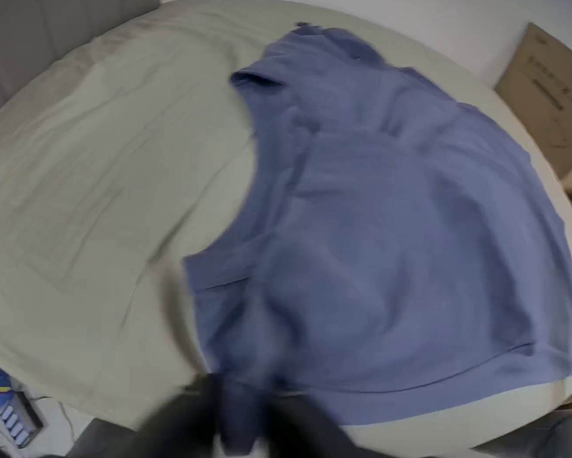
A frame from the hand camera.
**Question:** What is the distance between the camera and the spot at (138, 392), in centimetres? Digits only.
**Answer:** 8.5

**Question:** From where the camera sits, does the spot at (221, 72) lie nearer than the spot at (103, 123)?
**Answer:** No

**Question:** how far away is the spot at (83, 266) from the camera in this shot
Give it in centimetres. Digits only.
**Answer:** 11.0

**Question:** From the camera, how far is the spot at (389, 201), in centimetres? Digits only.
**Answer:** 17.2

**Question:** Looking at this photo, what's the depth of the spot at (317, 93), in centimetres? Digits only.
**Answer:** 24.5

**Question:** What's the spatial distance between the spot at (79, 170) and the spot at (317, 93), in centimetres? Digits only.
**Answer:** 23.7

